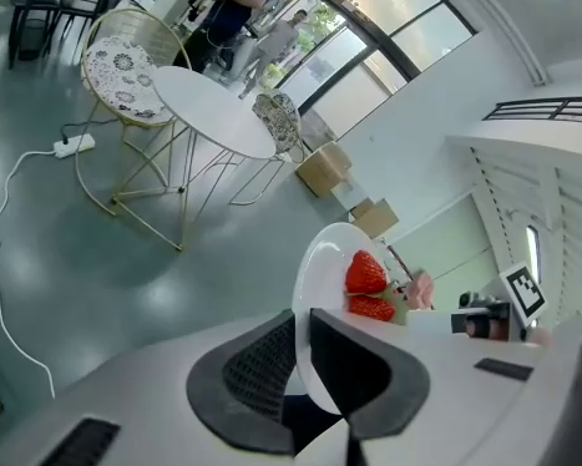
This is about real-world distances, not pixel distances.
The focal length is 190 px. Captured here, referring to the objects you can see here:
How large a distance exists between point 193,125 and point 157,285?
2.238 feet

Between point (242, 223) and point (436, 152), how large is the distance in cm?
359.8

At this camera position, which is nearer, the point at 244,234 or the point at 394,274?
the point at 244,234

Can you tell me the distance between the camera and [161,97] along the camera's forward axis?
13.33 inches

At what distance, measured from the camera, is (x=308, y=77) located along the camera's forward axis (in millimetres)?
2984

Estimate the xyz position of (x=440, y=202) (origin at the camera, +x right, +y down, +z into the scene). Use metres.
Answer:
(2.990, -0.570, 3.119)

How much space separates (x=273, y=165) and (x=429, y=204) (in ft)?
10.400

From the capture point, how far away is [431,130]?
101.04 inches

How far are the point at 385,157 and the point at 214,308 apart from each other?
11.607ft

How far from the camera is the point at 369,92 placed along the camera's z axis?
281.5 cm

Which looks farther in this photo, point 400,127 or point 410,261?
point 410,261

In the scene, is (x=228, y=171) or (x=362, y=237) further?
(x=228, y=171)

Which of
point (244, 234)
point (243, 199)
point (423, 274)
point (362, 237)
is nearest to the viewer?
point (362, 237)

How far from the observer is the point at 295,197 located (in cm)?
222.0

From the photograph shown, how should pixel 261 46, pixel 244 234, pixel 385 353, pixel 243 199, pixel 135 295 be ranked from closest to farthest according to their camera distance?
pixel 385 353, pixel 135 295, pixel 244 234, pixel 243 199, pixel 261 46

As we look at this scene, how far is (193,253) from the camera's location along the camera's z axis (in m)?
0.928

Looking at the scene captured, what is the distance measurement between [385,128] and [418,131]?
1.970ft

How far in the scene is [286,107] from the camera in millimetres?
897

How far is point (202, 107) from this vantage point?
455mm

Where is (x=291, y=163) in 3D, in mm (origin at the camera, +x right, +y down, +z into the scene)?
(-4, -1046, 2725)

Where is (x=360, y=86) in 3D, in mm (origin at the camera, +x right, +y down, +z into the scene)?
(1298, -2738, 2804)

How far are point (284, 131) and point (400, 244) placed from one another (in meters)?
3.883

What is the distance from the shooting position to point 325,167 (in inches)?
98.49
